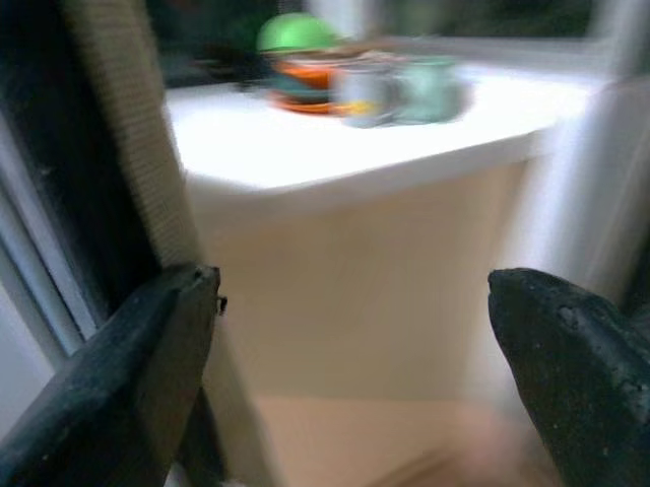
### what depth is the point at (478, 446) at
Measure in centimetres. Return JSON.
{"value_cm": 93.2}

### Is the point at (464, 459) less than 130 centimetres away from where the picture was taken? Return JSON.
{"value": true}

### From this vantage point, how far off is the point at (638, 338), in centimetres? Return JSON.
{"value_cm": 6.5}

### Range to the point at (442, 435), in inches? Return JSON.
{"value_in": 35.1}

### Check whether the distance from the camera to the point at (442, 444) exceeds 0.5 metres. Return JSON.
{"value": true}

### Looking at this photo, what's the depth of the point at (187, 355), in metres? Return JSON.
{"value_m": 0.079}

